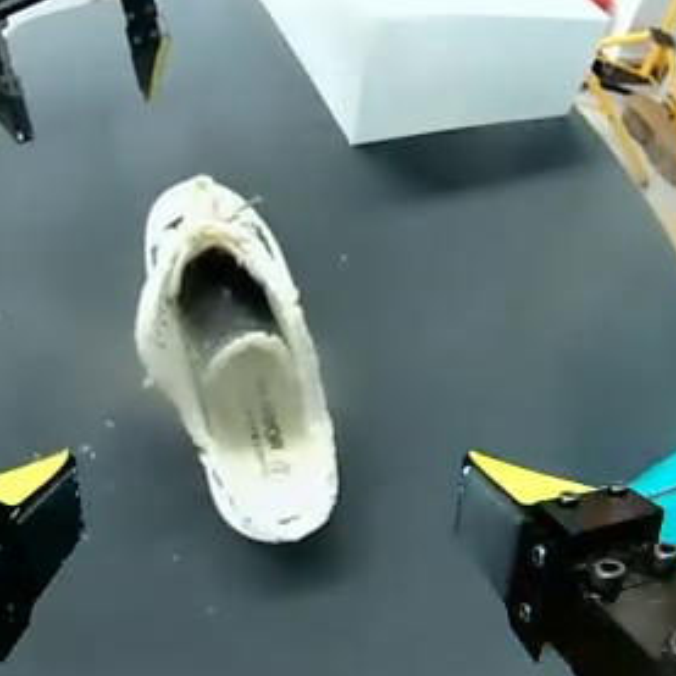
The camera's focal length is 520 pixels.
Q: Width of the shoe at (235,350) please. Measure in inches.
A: 3.4 inches
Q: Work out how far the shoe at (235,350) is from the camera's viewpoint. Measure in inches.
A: 10.8 inches
